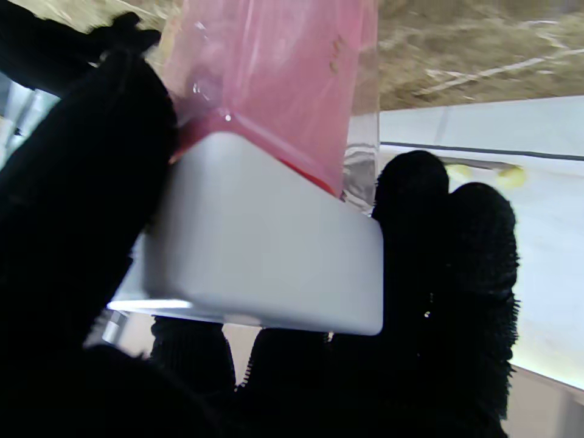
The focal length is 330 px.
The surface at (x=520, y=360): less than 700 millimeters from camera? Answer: yes
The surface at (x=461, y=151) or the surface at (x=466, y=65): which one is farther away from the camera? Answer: the surface at (x=461, y=151)
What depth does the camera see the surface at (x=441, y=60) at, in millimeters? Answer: about 449 millimeters
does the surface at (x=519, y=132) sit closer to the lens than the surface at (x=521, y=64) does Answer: no
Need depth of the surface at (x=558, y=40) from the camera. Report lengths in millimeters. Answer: about 379 millimeters
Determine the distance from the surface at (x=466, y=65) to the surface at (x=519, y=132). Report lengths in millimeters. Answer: about 209 millimeters
